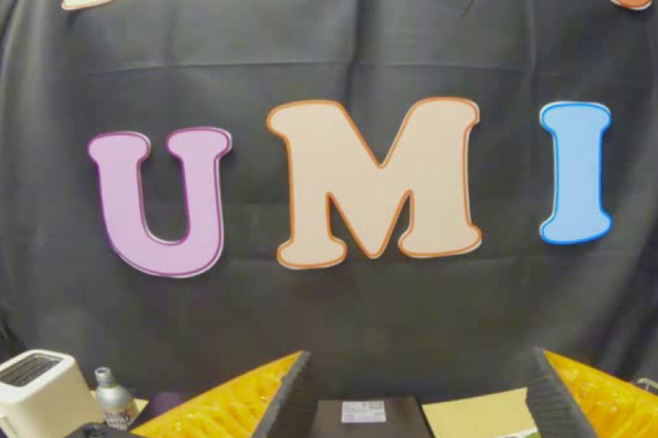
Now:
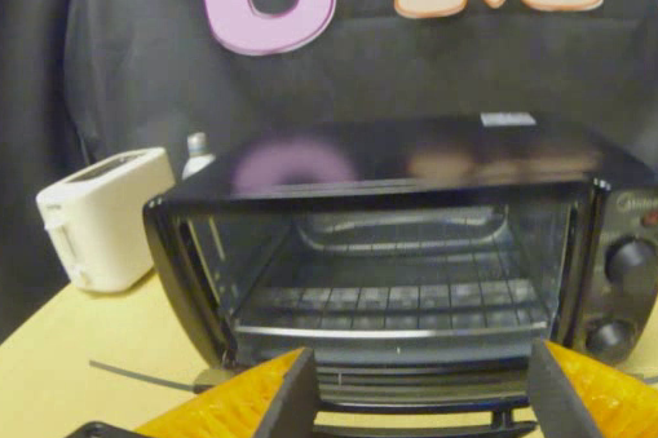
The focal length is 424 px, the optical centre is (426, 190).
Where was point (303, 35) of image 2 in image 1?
[194, 267]
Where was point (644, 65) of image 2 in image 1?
[519, 294]
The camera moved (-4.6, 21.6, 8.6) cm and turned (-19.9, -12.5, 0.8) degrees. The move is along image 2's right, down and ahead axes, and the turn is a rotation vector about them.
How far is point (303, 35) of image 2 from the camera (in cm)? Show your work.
Same point in image 1: (194, 267)
Lens distortion: too large to triangulate
Depth by eye ~ 66.2 cm
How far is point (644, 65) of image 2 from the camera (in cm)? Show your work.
Same point in image 1: (519, 294)
Lens distortion: too large to triangulate
Depth by eye ~ 66.3 cm
